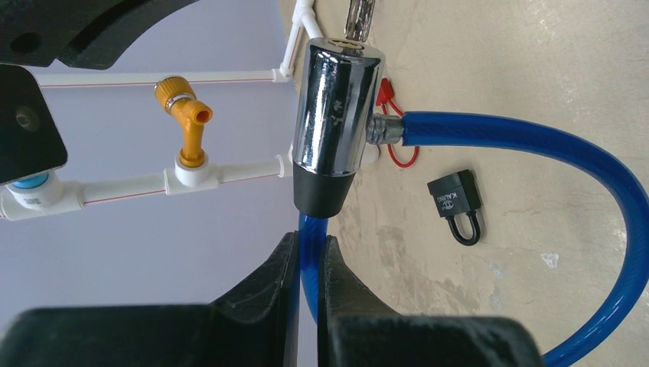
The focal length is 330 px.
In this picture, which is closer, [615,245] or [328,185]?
[328,185]

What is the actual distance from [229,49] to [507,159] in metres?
0.709

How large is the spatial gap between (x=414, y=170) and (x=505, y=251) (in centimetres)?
16.6

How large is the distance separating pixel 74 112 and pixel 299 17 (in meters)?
0.488

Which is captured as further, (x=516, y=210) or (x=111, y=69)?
(x=111, y=69)

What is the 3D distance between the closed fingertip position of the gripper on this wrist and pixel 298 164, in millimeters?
50

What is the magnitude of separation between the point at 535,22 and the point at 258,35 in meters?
0.711

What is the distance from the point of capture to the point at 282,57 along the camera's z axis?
2.841 feet

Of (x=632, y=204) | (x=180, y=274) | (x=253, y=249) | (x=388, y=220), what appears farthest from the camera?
(x=253, y=249)

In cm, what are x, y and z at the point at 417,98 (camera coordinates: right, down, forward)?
(12.1, -12.1, 45.2)

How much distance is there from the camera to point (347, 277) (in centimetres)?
9.3

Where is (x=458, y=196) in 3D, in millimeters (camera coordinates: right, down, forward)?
(149, 11, 382)

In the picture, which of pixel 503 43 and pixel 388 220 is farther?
pixel 388 220

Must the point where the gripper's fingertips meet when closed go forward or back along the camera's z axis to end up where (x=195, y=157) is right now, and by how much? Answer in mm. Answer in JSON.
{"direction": "forward", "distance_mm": 228}

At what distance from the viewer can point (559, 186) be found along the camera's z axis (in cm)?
30.4

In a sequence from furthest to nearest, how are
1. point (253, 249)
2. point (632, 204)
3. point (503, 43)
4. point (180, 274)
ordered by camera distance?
point (253, 249) → point (180, 274) → point (503, 43) → point (632, 204)

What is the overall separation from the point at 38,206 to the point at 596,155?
44.7cm

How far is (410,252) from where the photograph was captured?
51.3 cm

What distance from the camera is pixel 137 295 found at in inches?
25.11

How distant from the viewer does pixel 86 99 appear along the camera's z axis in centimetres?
65.8

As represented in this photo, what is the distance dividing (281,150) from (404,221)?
0.409m

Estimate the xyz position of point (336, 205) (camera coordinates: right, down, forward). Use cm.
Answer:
(0.2, 0.7, 11.9)

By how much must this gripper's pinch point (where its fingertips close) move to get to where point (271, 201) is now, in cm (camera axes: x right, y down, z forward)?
(-13.1, 1.2, 63.6)

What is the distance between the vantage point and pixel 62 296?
23.30 inches

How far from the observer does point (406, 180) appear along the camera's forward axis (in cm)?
49.8

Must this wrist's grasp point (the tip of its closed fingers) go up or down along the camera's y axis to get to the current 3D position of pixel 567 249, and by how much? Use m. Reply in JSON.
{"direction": "down", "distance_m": 0.035}

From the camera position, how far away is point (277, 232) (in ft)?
2.553
